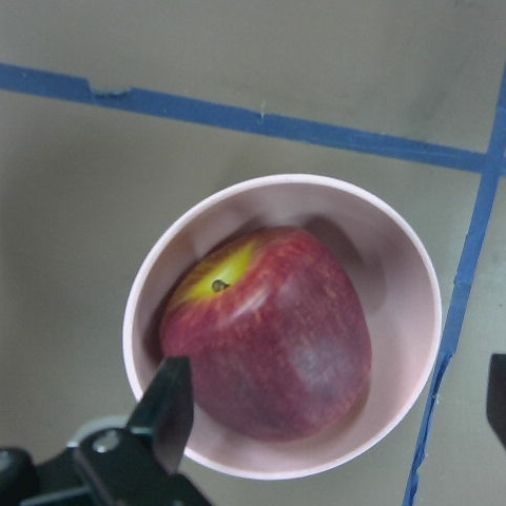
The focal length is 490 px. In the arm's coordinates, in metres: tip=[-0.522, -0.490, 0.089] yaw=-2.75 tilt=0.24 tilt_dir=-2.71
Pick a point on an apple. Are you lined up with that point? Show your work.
Apple: at (265, 316)
Going straight down, the gripper lands at: (321, 346)
Offset right in the image ≈ -0.021 m
Offset up in the image ≈ 0.013 m
Image right, in the arm's axes = (cos(yaw), sin(yaw)) = (cos(-2.75), sin(-2.75)) = (-0.924, -0.382)
Image up, in the arm's axes = (-sin(yaw), cos(yaw)) = (0.382, -0.924)
Move = offset right * image right + offset up * image up = -0.021 * (-0.924, -0.382) + 0.013 * (0.382, -0.924) = (0.024, -0.004) m
New position = tip + move = (-0.522, -0.490) + (0.024, -0.004) = (-0.498, -0.494) m
Length of the move = sqrt(0.024^2 + (-0.004)^2) = 0.024 m
Lined up (within 0.02 m)? 0.024 >= 0.02, so no
